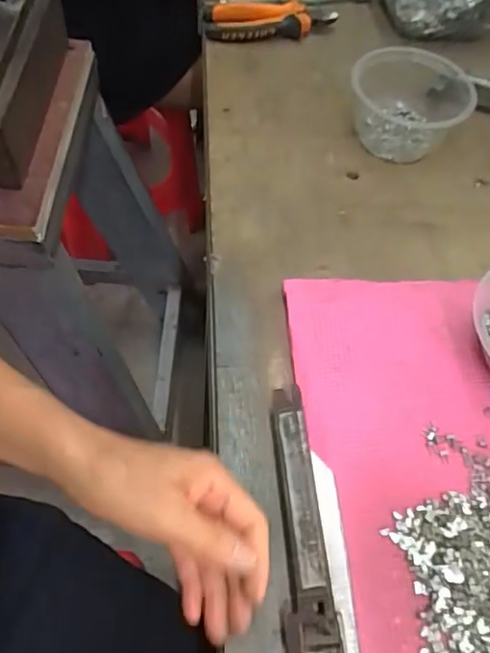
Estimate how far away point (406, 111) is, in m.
0.542
